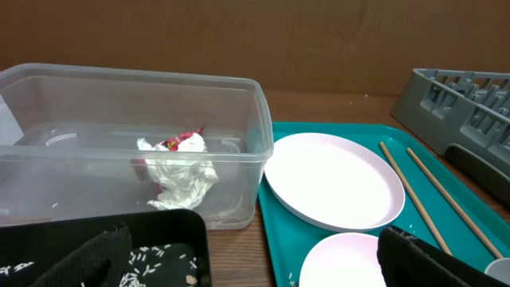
- How far must you still advance to be level with the teal tray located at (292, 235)? (Unit: cm) Answer in JSON.
- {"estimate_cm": 14.1}
- How far sideways must you move the gripper to be aligned with the plate located at (335, 183)? (Unit: cm) Answer in JSON. Positive means right.
- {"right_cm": 11.0}
- Along the approach direction, how far must the gripper still advance to reach the plate located at (335, 183)? (Unit: cm) Answer in JSON.
- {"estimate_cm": 22.5}
- My fingers vs the teal tray: how far apart, left to right? (Unit: cm) Answer in JSON. Use signs: + is right.
- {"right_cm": 4.1}
